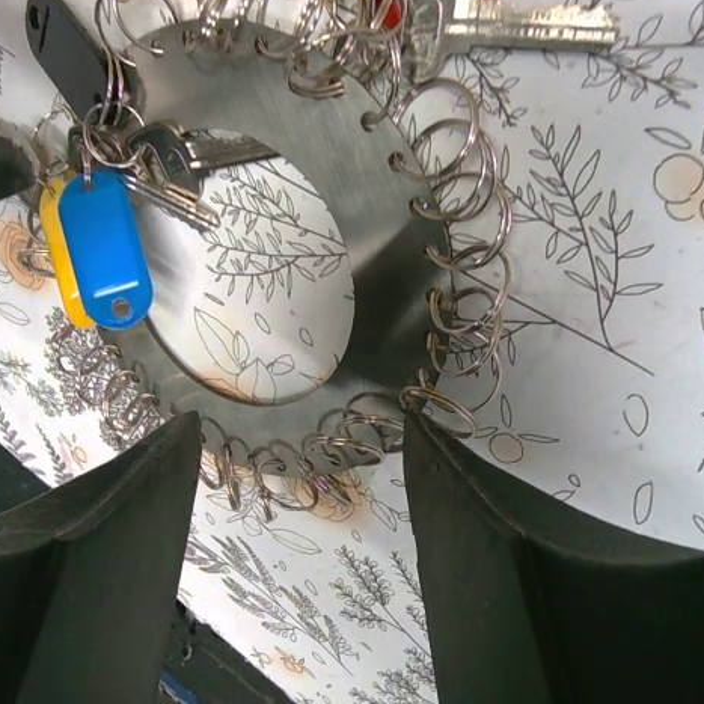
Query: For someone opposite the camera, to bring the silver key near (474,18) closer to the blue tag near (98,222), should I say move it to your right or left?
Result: right
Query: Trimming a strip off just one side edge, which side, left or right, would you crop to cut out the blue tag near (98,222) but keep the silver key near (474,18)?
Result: left
